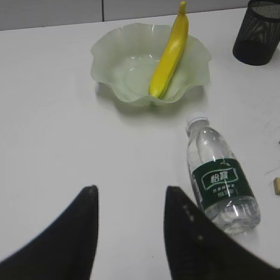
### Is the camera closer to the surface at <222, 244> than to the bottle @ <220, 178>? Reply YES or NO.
YES

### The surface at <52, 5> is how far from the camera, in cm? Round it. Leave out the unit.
61

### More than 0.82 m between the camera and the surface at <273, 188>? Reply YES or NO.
NO

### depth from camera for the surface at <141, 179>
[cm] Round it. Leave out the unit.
42

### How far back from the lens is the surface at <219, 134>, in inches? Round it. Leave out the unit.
16

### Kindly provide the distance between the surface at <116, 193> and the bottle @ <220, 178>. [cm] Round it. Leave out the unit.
14

